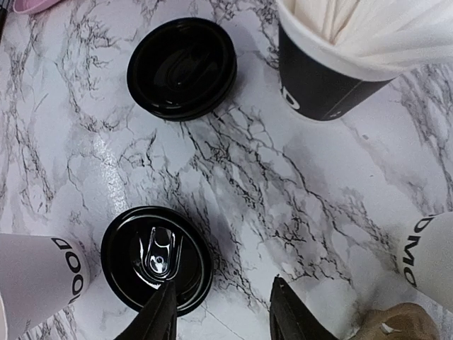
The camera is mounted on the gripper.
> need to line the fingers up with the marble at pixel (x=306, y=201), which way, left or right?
right
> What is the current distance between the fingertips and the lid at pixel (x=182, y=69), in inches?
approx. 6.7 inches
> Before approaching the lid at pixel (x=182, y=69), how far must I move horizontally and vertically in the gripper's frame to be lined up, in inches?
1.3 inches left and 3.1 inches up
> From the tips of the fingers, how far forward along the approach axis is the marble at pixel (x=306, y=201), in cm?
approx. 9.1 centimetres
